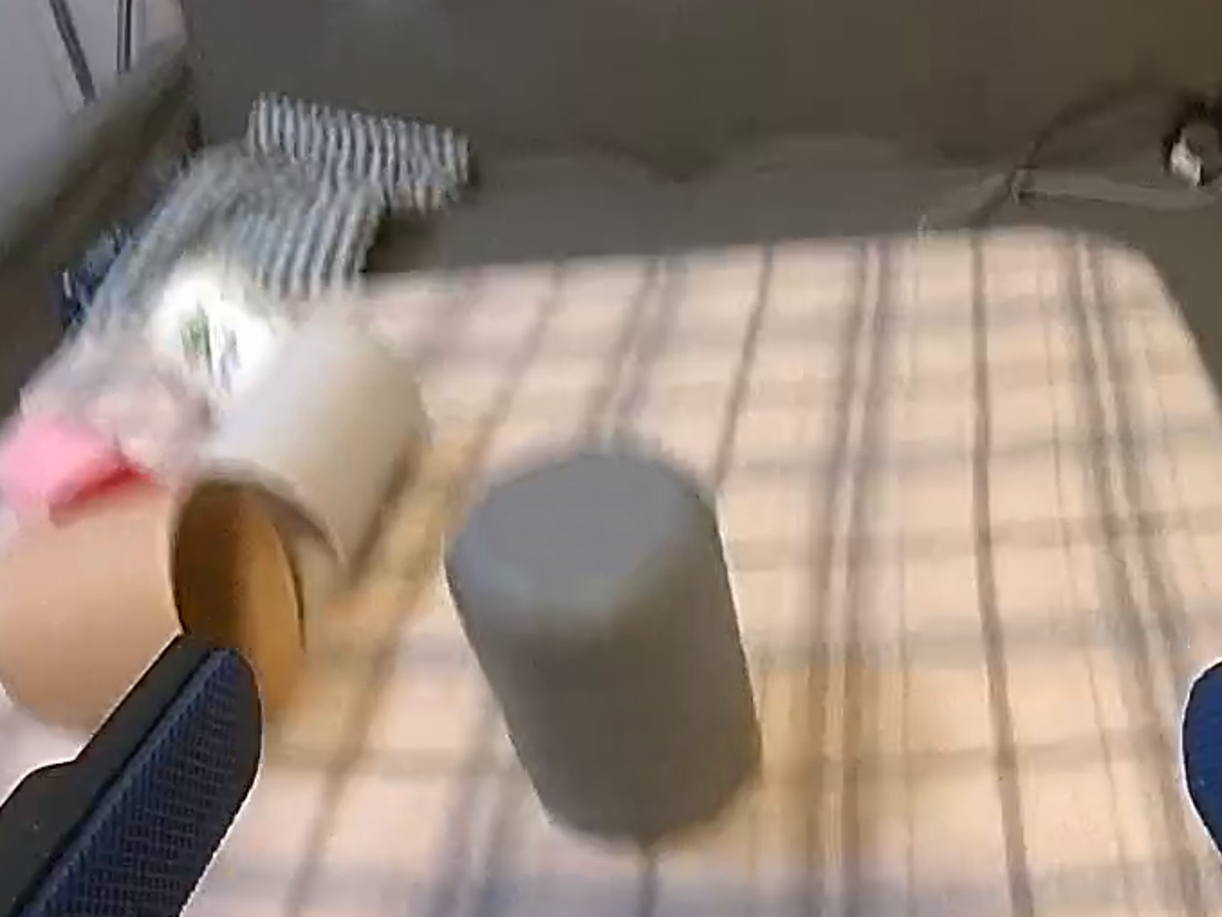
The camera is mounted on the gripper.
- If the light grey cup at <592, 596> were in the middle of the frame, which direction, left or right, would the camera turn to put the brown paper cup at <91, 596> there instead?
= left
- To set a cup at the far left of the pair in the image, next to which object should it go, the brown paper cup at <91, 596> or the light grey cup at <592, 596>?
= the brown paper cup
